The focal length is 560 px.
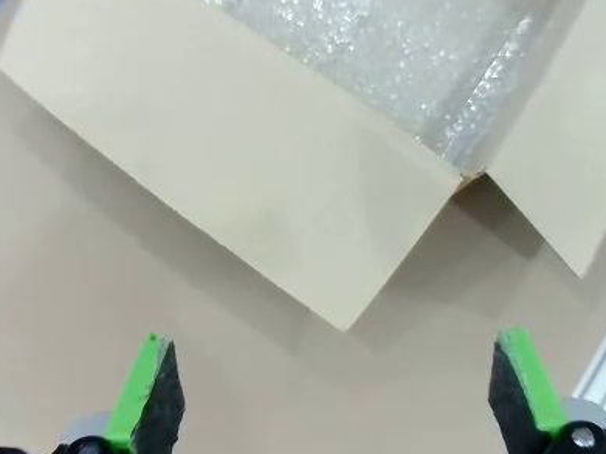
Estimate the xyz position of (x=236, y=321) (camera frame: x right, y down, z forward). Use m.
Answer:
(-0.049, 0.070, 0.407)

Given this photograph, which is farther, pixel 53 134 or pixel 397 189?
pixel 53 134

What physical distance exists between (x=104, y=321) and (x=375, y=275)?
207mm

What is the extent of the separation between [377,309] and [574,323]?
0.537 ft

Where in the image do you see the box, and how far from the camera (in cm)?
[281,185], 34.9 cm

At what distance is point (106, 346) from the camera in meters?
0.401

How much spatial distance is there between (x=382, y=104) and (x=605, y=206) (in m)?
0.183

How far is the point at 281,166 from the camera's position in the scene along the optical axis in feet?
1.134

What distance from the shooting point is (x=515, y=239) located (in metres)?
0.420

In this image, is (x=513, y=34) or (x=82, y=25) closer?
(x=82, y=25)

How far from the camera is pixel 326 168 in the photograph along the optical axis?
0.339 metres

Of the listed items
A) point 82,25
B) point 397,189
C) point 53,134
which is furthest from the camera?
point 53,134

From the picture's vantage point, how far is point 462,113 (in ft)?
1.373

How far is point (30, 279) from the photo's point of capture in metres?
0.406

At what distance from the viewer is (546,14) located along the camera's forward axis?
43.3 cm

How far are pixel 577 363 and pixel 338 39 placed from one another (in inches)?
12.75

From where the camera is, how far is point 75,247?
411 mm

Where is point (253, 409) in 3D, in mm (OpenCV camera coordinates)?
(-36, 135, 398)
